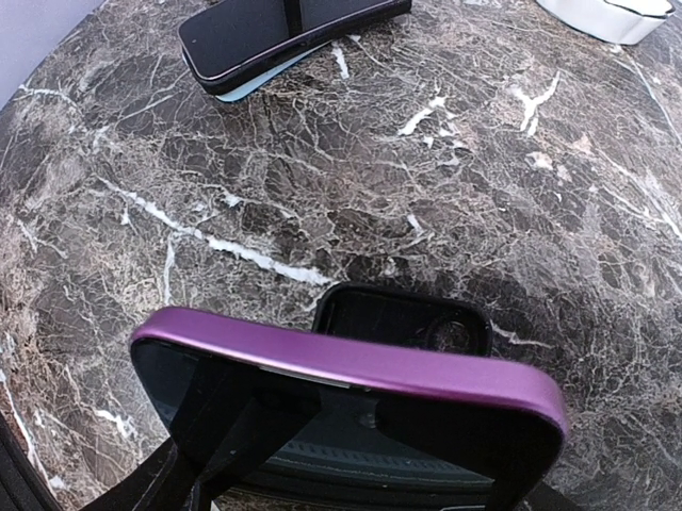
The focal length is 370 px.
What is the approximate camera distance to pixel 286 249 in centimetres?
17.5

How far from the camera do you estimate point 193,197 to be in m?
0.192

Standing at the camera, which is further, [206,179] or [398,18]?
[398,18]

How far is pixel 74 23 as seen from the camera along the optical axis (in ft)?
0.993

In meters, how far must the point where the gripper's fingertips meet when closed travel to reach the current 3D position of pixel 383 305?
0.076

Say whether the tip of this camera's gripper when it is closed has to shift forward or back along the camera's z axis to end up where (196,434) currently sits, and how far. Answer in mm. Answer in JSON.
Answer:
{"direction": "back", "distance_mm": 29}

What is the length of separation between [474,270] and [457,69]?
12.9 centimetres

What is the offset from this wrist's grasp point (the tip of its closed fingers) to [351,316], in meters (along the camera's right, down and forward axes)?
(0.008, -0.025, 0.066)

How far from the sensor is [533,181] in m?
0.169

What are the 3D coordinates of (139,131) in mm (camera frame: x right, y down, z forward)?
(-131, -85, 216)

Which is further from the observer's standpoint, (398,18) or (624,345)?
(398,18)

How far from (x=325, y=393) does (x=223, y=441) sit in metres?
0.032

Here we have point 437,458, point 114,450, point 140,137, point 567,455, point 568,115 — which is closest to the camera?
point 437,458

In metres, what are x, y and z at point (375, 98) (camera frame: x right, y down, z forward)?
(0.026, -0.091, 0.197)

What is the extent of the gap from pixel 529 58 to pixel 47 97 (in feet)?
1.363

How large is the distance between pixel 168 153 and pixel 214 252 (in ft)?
0.257

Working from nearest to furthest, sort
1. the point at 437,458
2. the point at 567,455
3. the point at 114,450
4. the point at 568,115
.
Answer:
the point at 437,458, the point at 567,455, the point at 114,450, the point at 568,115

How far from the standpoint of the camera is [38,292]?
0.620 ft

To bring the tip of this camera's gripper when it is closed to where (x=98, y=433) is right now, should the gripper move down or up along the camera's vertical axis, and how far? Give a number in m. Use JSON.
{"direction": "down", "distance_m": 0.045}

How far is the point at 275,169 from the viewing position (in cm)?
19.0

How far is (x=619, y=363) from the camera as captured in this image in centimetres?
13.5

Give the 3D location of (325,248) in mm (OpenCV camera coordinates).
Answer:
(-3, -4, 172)

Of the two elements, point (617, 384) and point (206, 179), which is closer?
point (617, 384)

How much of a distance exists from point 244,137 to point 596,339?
0.216 m

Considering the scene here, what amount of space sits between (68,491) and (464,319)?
0.242m

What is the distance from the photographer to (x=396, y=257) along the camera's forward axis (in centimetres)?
16.7

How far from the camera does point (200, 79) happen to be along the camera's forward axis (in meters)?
0.189
